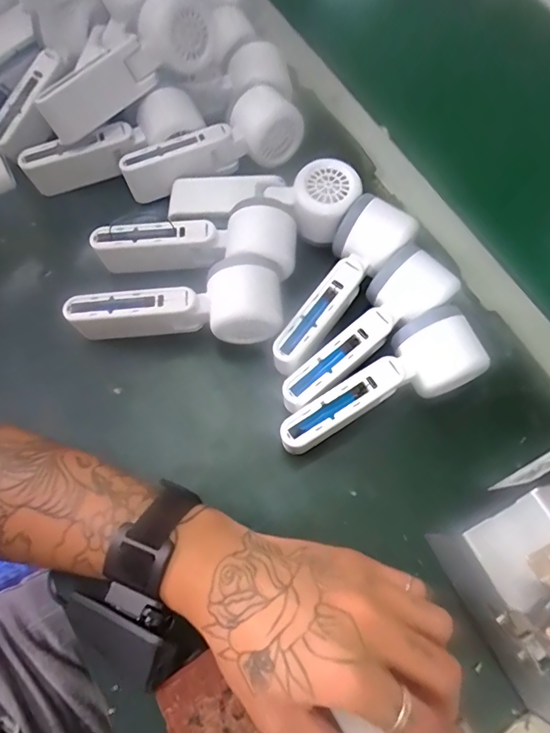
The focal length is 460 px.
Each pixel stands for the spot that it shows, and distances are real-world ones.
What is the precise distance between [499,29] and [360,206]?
3.118 ft

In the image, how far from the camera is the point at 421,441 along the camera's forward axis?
36.0cm

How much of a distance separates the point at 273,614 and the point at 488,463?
21.4cm

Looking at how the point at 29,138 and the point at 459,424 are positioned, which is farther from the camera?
the point at 29,138

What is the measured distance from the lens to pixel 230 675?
0.773 ft

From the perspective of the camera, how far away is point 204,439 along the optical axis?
364mm

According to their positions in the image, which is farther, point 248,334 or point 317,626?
point 248,334

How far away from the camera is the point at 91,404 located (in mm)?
362

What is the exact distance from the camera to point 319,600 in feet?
0.77

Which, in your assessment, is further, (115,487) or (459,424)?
(459,424)

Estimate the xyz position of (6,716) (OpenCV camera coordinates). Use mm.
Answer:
(-220, 287, 375)

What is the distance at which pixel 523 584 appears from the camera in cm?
25.5

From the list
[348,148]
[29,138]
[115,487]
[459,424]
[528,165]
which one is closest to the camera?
[115,487]

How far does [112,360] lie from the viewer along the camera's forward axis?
1.240ft

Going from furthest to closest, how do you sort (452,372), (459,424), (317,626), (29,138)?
1. (29,138)
2. (459,424)
3. (452,372)
4. (317,626)

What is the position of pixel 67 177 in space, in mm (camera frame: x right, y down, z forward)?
(-189, -173, 418)

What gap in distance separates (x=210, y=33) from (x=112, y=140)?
0.417ft

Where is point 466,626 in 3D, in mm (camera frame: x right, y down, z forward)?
(132, 179, 315)

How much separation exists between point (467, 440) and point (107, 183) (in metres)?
0.39

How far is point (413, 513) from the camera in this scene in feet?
1.13

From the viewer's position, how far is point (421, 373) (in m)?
0.34

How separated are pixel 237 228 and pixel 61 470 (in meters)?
0.23

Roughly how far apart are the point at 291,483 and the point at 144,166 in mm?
296
